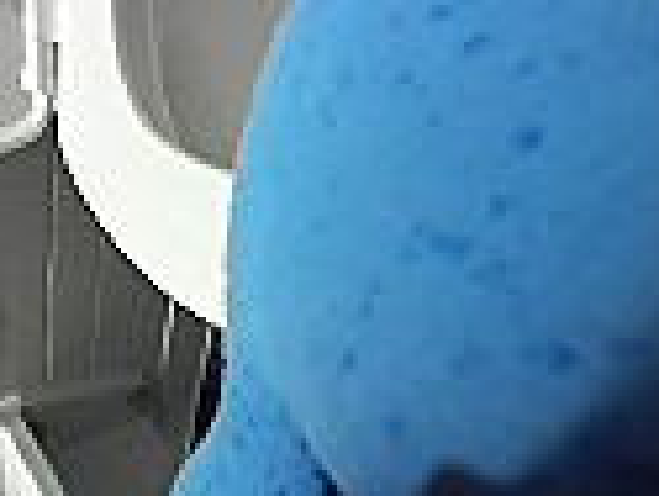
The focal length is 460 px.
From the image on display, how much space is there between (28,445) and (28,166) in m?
0.451

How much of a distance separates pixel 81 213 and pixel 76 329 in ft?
0.762

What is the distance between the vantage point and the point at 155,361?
39.07 inches

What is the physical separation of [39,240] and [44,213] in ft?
0.150

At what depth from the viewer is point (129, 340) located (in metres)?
0.915

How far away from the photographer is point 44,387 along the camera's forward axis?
0.825 m

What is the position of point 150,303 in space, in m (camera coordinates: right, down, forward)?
(-0.363, 0.112, 0.913)

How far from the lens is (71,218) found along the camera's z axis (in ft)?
2.371

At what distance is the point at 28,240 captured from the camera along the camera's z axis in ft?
2.267

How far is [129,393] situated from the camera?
0.939 metres

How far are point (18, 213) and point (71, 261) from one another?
0.397ft

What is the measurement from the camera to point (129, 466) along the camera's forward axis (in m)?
0.908

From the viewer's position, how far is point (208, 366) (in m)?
1.095

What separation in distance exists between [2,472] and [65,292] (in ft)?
1.129

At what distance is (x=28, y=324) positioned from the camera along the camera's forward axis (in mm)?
751

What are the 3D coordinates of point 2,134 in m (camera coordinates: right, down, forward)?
(-0.260, -0.090, 0.351)

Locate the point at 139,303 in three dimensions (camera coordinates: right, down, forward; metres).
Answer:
(-0.377, 0.110, 0.893)

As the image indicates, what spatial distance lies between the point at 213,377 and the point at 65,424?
0.332m
